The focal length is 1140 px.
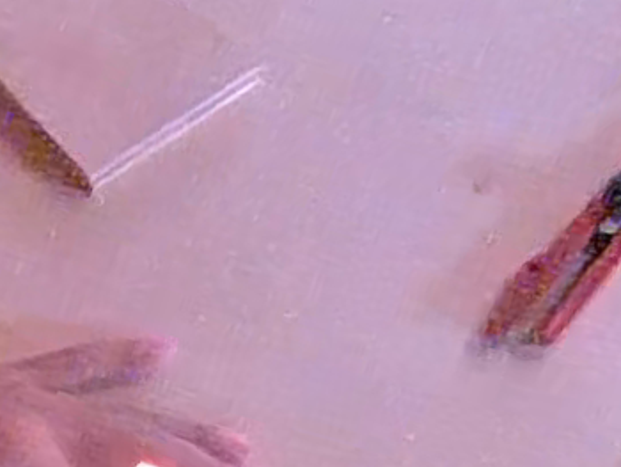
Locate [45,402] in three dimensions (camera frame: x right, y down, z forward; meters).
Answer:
(-0.102, 0.065, 0.429)

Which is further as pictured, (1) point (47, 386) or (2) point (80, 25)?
(2) point (80, 25)

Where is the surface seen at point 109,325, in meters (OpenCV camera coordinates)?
(-0.085, 0.039, 0.471)

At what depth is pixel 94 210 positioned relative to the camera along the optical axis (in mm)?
503

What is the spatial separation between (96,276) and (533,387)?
19.3cm

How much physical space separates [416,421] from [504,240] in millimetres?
96

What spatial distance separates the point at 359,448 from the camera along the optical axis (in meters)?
0.465

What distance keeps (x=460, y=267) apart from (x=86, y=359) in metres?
0.172

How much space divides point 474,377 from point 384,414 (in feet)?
0.145

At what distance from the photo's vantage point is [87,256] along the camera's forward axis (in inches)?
19.19

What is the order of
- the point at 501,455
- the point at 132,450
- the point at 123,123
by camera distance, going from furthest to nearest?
the point at 123,123
the point at 501,455
the point at 132,450

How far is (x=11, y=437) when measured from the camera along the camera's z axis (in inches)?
15.94

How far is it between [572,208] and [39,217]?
237mm

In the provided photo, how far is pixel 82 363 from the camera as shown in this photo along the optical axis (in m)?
0.454

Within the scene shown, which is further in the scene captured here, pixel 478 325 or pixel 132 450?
pixel 478 325

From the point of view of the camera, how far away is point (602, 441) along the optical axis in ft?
1.577

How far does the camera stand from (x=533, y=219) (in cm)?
52.4

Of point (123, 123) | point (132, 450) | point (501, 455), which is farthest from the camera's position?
point (123, 123)

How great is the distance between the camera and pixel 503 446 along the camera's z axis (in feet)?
1.556

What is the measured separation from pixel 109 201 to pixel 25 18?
10.9 centimetres

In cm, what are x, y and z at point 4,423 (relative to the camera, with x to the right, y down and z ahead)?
(-11.3, 7.0, 40.9)

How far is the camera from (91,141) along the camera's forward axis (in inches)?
20.28

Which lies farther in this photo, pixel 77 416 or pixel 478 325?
pixel 478 325
